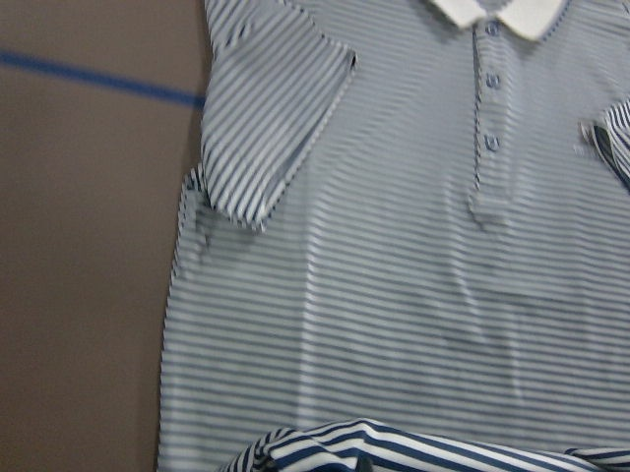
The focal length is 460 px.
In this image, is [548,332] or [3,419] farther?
[548,332]

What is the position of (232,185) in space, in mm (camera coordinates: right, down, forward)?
(-57, -37, 314)

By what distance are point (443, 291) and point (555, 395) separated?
113 millimetres

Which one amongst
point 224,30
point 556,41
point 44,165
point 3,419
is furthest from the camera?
point 556,41

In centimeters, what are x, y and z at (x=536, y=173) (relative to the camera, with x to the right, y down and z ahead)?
(18.2, -5.4, 37.6)

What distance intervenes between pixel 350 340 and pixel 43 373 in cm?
19.0

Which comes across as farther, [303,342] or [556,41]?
[556,41]

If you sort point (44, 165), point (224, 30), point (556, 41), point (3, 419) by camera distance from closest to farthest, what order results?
point (3, 419)
point (44, 165)
point (224, 30)
point (556, 41)

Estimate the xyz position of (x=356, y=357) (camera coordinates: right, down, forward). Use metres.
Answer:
(0.028, 0.079, 0.306)

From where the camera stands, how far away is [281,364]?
295mm

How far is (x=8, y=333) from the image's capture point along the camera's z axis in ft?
0.898

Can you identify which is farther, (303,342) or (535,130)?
(535,130)

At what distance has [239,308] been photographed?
299mm

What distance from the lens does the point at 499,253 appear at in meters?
0.355

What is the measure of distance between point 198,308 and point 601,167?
13.86 inches

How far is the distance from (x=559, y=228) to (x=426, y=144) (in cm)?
13.0

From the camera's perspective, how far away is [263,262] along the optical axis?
31.0cm

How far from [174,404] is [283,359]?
71mm

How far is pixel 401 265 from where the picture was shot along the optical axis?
0.331m

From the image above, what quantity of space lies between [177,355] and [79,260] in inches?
3.45

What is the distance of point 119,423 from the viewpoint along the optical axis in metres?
0.276

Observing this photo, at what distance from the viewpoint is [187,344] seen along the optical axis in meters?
0.289

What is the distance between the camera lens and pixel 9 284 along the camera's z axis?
28.0 cm
